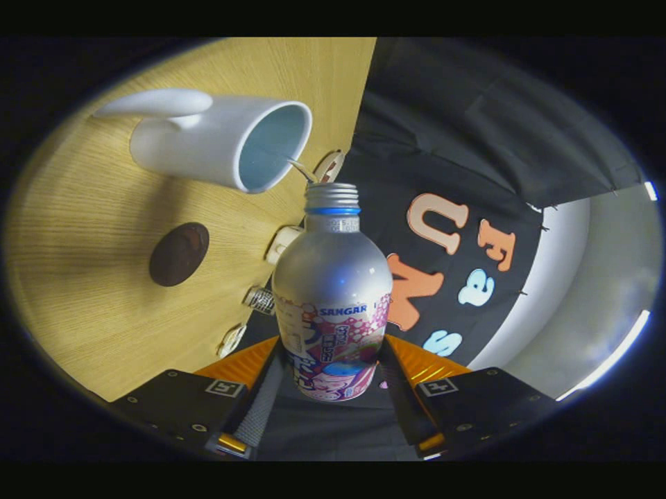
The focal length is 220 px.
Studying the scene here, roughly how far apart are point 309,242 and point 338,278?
0.026 meters

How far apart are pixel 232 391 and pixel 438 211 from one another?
0.894 metres

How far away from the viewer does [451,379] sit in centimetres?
7.1

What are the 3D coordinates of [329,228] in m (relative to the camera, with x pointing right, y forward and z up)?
(-0.002, 0.111, 0.012)

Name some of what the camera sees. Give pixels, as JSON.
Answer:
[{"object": "wooden table", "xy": [84, 229]}]

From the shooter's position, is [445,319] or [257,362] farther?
[445,319]

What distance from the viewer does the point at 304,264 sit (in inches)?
4.16

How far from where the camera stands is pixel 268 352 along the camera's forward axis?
0.117 m

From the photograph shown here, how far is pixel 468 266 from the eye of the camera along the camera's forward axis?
31.98 inches

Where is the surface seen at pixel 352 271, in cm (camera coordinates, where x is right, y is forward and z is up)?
(0.9, 10.3, -1.2)

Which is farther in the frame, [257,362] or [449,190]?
[449,190]

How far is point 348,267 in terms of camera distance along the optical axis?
4.04 inches

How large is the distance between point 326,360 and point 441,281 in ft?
2.710

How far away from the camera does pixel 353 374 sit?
0.388 feet

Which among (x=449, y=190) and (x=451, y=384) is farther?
(x=449, y=190)

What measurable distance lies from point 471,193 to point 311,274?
96.8 cm

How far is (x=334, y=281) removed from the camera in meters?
0.100

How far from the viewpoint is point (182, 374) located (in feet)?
0.220
